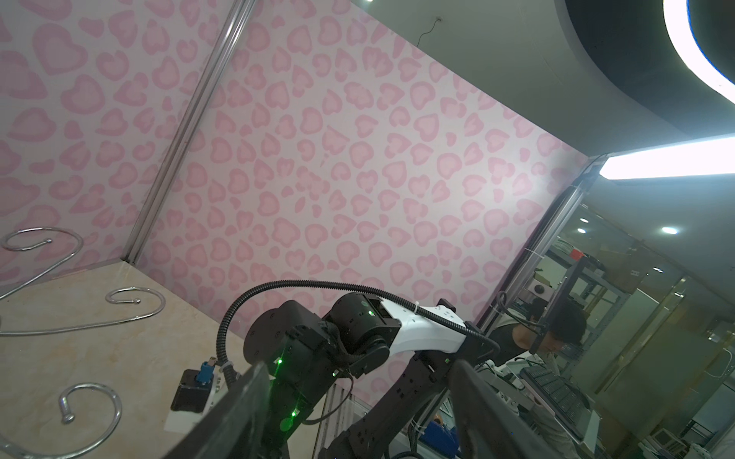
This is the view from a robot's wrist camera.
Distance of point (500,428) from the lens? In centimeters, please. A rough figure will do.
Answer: ~6 centimeters.
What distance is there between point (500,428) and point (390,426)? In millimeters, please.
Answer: ~483 millimeters.
